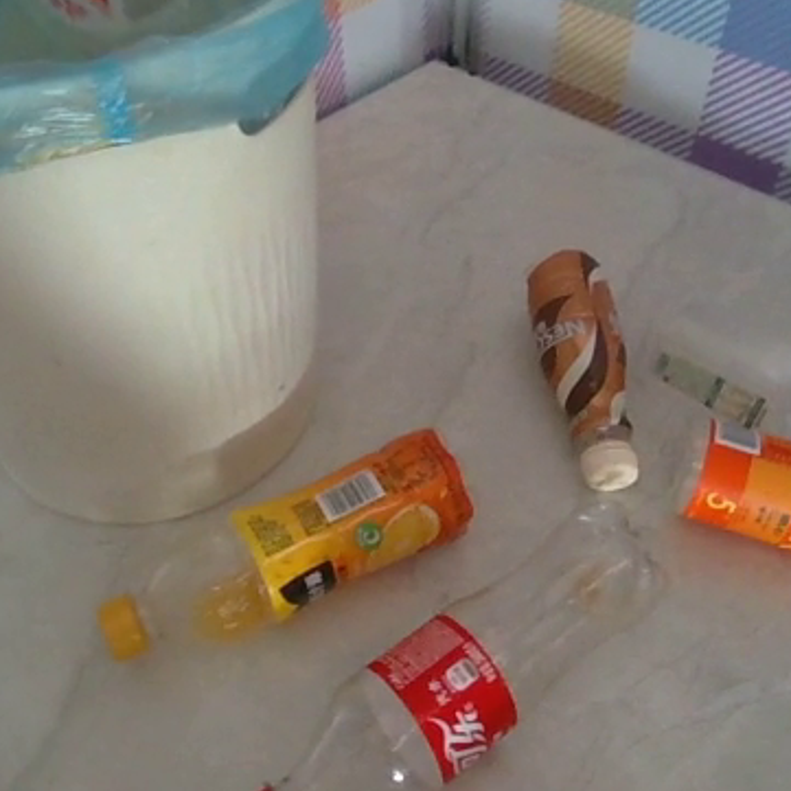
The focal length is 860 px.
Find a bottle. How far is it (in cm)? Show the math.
Pixel: (417, 717)
Endpoints: (408, 638), (489, 747)
Size in the image = √((489 - 408)² + (747 - 638)²) = 136 px
Real size ≈ 5.8 cm
Depth = focal length × real size / size in the image = 860 × 5.8 / 136 = 36.7 cm
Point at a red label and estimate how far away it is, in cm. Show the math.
Pixel: (452, 686)
Endpoints: (411, 636), (487, 748)
Size in the image = √((487 - 411)² + (748 - 636)²) = 135 px
Real size ≈ 5.8 cm
Depth = focal length × real size / size in the image = 860 × 5.8 / 135 = 36.9 cm
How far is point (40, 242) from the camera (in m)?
0.345
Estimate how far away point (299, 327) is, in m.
0.492
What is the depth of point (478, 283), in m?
0.669
